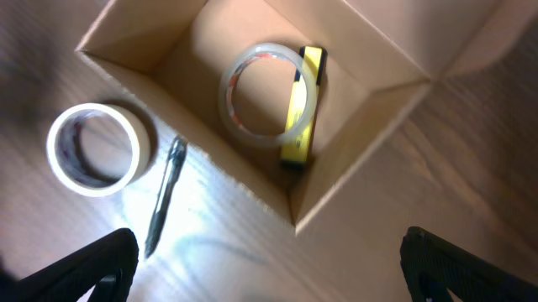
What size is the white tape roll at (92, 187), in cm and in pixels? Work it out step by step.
Real span: about 9.0 cm
Edge pixels: (98, 104), (98, 196)
Apparent span = 196 - 104 = 92 px
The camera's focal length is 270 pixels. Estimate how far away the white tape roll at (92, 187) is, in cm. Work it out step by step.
Depth = focal length * real span / apparent span = 270 * 9.0 / 92 = 26.4 cm
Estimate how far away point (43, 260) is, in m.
0.306
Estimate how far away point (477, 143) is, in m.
0.269
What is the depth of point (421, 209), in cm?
27.9
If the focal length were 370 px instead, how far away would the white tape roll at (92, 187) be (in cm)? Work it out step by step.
Depth = focal length * real span / apparent span = 370 * 9.0 / 92 = 36.2 cm
